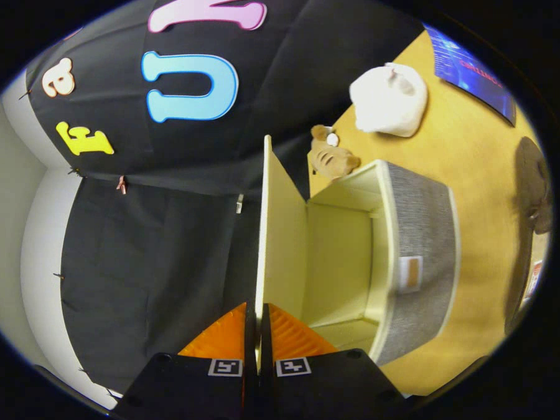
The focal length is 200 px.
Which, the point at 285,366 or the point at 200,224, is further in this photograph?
the point at 200,224

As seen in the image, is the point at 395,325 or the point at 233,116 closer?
the point at 395,325

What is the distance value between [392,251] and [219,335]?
0.519ft

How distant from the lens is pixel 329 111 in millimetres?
618

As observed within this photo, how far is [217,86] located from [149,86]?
22.7 centimetres

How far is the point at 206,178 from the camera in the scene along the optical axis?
3.319 feet

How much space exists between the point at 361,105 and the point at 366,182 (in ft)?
0.588

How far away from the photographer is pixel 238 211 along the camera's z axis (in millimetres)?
1068

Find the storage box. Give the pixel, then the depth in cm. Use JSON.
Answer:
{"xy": [415, 262], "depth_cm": 16.5}

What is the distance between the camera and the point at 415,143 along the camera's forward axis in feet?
1.031

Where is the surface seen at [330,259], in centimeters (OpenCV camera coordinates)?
(9.0, 9.8, 34.4)

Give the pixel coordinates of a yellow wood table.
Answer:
[469,175]

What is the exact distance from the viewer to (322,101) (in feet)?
1.877

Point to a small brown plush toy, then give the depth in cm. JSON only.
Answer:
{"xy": [331, 158], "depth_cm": 53.1}

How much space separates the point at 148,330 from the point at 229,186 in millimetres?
974

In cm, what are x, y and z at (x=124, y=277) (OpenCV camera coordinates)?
(-76.2, 37.4, 73.8)

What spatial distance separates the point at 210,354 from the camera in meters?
0.064

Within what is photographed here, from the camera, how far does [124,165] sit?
2.727ft

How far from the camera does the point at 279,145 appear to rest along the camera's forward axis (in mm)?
830

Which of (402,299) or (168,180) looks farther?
(168,180)
